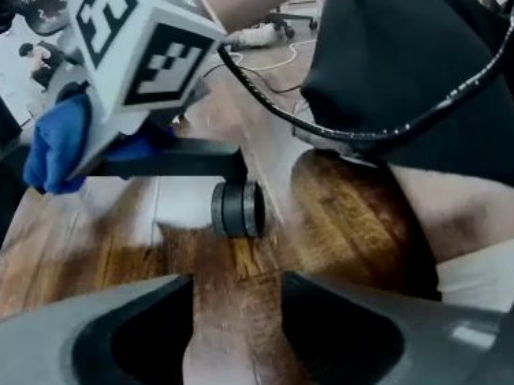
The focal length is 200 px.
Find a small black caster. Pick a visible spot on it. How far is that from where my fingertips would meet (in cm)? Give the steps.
Where the fingertips would meet: at (252, 271), depth ~ 11.0 cm
Small black caster: at (239, 208), depth ~ 19.1 cm
Forward = object depth - fingertip depth = 19.1 - 11.0 = 8.1 cm
Right of the fingertips ~ -0.7 cm
Down from the fingertips ~ -2.4 cm
Distance = sqrt(forward**2 + right**2 + down**2) = sqrt(8.1**2 + (-0.7)**2 + (-2.4)**2) = 8.5 cm
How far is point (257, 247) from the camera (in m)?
0.212
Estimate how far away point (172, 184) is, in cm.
31.6
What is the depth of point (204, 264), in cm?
21.0
